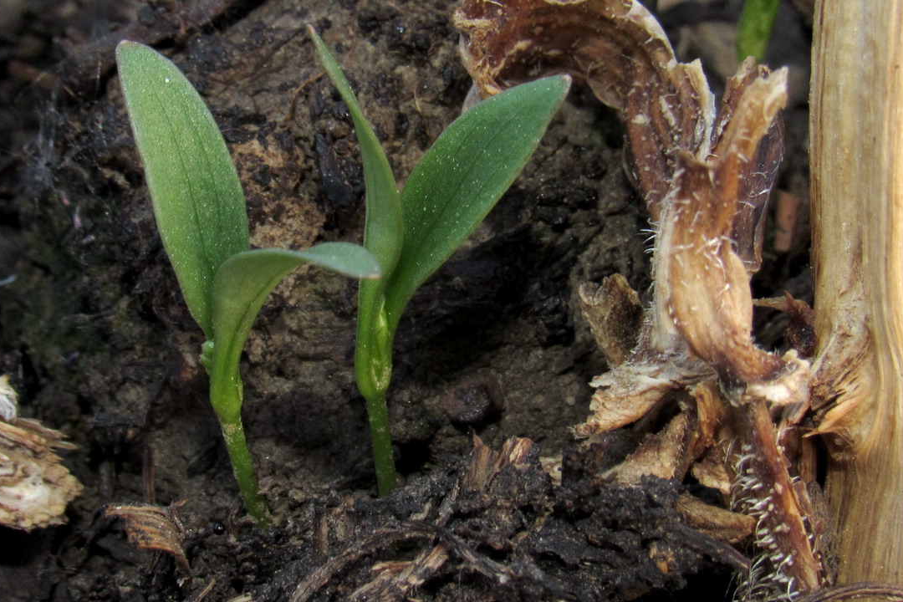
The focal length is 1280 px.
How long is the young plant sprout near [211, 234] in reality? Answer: The estimated length of the young plant sprout near [211, 234] is 3.2 cm.
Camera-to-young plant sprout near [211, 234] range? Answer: From where the picture was taken, the young plant sprout near [211, 234] is about 8.6 cm away.
